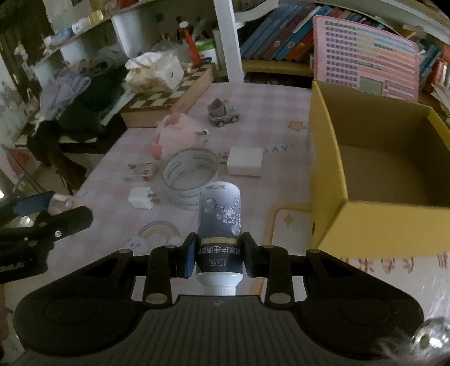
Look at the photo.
Which would be the incorrect pick if the instruction was 'take the one on the left in this view', the white block @ (245,161) or the pink plush toy?
=> the white block
In a pixel editor, which arrow, right or left, would you hold to drag a marker placed on the toy car over to the small packet @ (141,172)?
=> left
Sliding the small packet @ (141,172) straight sideways in the image until it meets the white block @ (245,161), which direction would it travel: right or left?
=> right
If you're looking at the dark spray bottle @ (219,225) in the image and want to look at the white charger plug next, which way do you shift your gaze, right or left?
=> left
Which is horizontally closer to the image's left edge, the white charger plug or the dark spray bottle @ (219,225)?
=> the white charger plug
Cropping slivers off the image's upper edge, which object is lost sooner, the pink plush toy or the dark spray bottle @ (219,225)?
=> the pink plush toy
